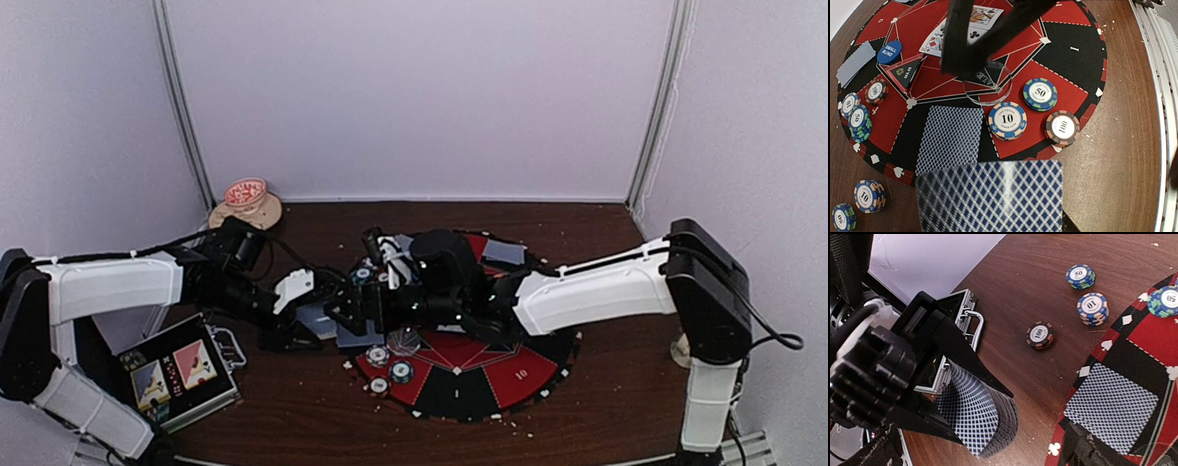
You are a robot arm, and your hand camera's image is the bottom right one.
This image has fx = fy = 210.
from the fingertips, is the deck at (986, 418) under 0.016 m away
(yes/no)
no

